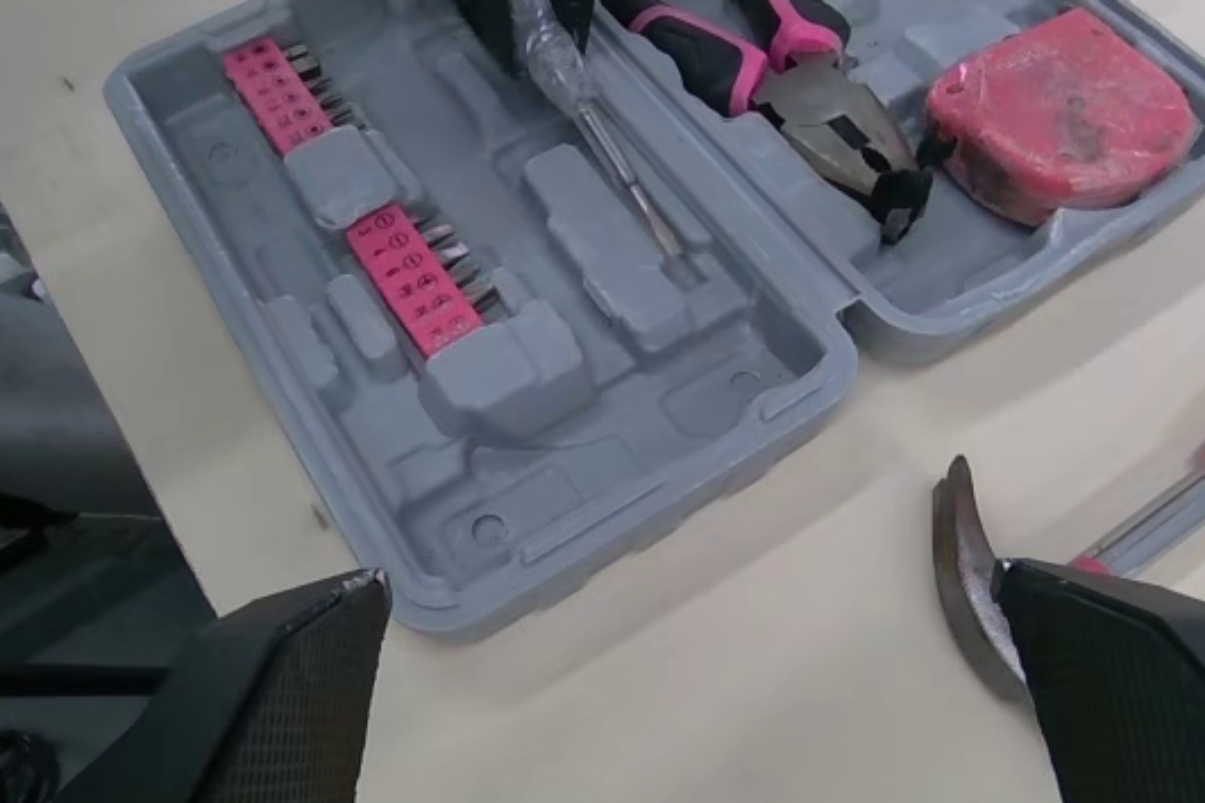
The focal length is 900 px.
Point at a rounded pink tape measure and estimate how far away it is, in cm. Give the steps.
Position in the image: (1056, 112)
Edges: (956, 179), (1163, 68)
Apparent size = √((1163 − 956)² + (179 − 68)²) = 235 px
Real size ≈ 6.0 cm
Depth = focal length × real size ÷ apparent size = 900 × 6.0 ÷ 235 = 23.0 cm
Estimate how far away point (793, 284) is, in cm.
21.0
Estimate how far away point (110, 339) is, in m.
0.247
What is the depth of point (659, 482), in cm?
19.2
